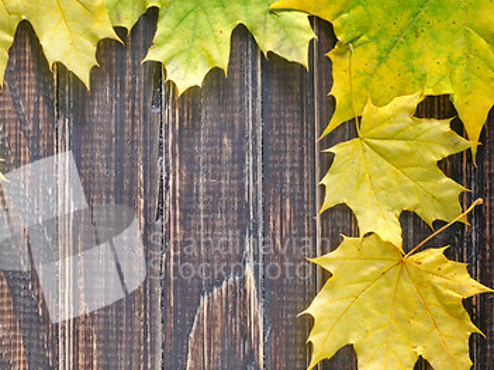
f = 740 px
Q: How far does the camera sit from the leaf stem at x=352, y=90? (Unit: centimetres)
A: Approximately 47.6 centimetres
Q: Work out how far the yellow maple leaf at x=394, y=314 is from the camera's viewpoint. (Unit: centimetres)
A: Approximately 47.9 centimetres
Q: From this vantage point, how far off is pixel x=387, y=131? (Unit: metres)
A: Approximately 0.473 metres
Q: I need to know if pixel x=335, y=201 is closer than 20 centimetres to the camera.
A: No
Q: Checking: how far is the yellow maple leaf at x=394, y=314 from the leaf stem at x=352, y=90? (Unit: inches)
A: Approximately 5.8 inches
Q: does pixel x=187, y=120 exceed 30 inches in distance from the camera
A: No
